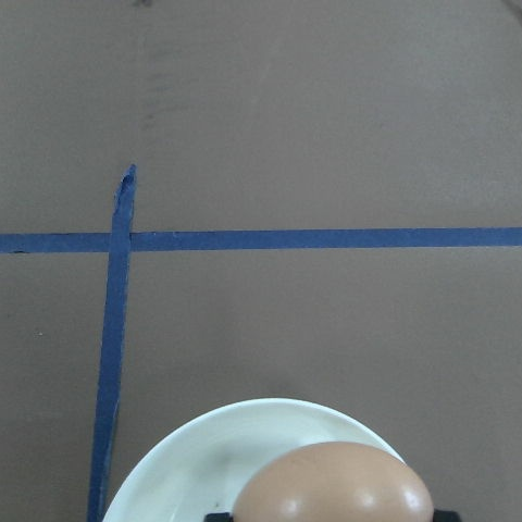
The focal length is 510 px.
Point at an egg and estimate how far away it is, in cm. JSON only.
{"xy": [327, 481], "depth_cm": 14.7}
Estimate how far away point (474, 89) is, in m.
0.287
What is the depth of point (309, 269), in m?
0.250
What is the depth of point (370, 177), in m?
0.267
